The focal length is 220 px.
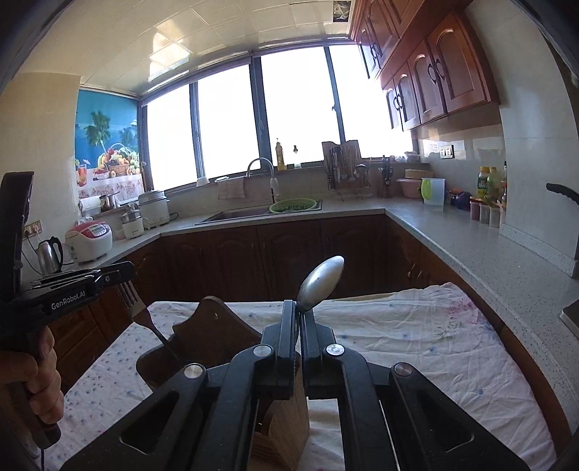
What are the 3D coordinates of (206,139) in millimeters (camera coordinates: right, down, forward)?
(-756, -936, 1655)

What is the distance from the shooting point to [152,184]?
1847 mm

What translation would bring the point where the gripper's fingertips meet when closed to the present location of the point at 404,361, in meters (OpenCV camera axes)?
(0.154, 0.123, 0.127)

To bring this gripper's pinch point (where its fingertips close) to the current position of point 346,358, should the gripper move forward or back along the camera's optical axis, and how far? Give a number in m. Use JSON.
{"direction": "back", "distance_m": 0.057}

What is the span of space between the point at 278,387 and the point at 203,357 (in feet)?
0.456

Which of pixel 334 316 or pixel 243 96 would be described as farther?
pixel 243 96

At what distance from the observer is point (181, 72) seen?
1384mm

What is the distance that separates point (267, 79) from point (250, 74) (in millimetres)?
152

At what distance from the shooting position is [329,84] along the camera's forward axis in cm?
132.6

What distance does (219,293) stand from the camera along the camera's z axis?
55.66 inches

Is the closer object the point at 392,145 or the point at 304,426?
the point at 304,426

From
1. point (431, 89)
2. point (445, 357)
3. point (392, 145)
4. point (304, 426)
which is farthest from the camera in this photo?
point (392, 145)

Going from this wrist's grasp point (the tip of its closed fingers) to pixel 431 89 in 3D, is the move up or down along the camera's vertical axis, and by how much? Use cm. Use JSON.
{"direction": "up", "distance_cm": 74.6}

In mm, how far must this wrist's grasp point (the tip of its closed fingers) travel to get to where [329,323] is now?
265

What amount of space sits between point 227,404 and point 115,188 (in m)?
2.096

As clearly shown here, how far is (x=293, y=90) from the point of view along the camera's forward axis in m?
1.389

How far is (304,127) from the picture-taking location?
4.930ft

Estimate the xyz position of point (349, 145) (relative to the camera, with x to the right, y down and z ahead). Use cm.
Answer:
(37.0, -68.3, 135.2)

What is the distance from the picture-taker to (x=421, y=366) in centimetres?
23.7

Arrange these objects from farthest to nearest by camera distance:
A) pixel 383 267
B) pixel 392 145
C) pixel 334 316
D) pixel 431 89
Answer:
pixel 392 145 > pixel 383 267 > pixel 431 89 > pixel 334 316

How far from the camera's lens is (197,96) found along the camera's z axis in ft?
4.932

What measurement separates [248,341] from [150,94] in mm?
2535

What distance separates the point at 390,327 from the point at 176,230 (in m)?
1.336

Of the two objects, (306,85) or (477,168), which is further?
(306,85)

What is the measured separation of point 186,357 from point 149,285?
1240mm

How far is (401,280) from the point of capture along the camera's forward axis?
33.52 inches

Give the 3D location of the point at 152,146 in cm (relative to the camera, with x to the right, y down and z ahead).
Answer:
(-141.4, -101.2, 172.0)
